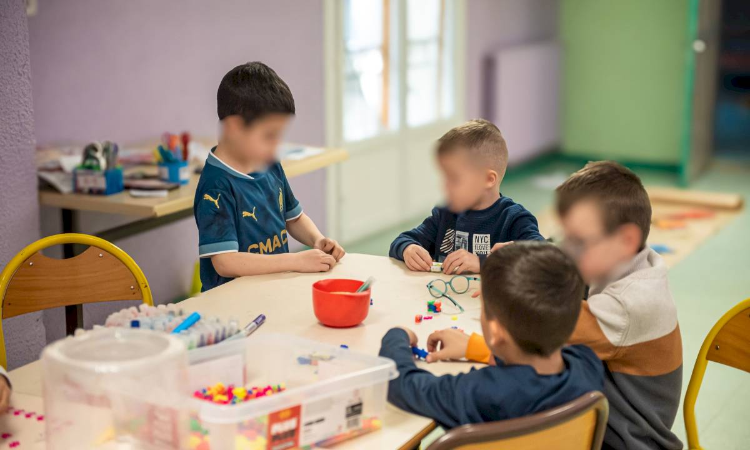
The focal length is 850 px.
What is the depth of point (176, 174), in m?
2.672
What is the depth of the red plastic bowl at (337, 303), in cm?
153.5
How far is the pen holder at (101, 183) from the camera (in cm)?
255.9
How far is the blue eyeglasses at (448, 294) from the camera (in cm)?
179.0
